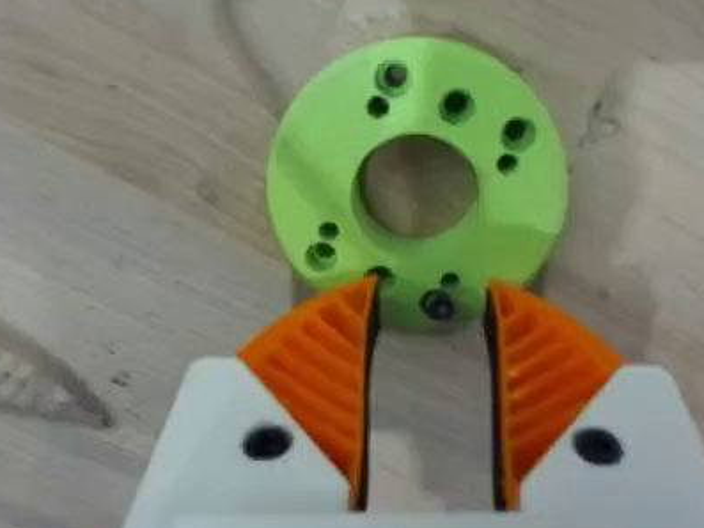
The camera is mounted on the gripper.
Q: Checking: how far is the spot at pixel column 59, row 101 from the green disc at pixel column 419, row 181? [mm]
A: 114
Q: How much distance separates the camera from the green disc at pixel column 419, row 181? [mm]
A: 203
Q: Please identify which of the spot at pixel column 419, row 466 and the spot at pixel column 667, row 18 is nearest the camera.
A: spot at pixel column 667, row 18
